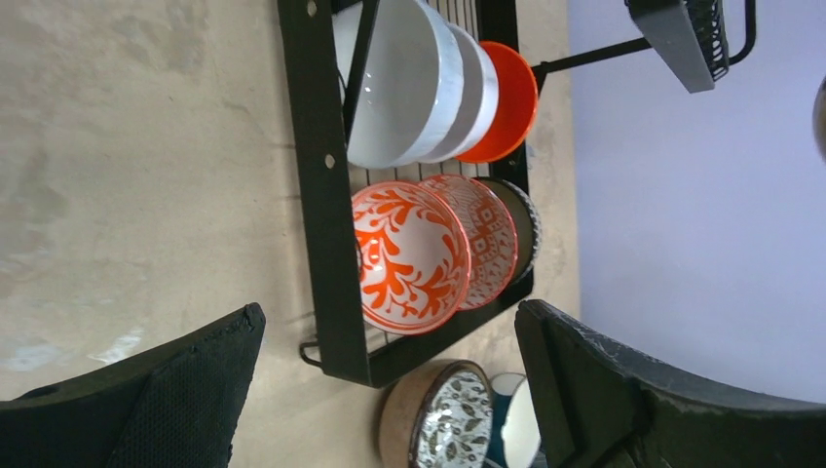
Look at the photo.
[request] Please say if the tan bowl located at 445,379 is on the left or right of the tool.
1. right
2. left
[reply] 1.
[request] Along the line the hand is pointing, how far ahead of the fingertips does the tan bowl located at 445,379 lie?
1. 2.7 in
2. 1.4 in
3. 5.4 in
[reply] 1.
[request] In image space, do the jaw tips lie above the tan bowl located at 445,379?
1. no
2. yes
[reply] 2.
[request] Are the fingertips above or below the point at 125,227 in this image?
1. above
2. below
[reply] 2.
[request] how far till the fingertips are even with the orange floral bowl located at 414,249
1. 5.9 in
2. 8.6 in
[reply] 1.
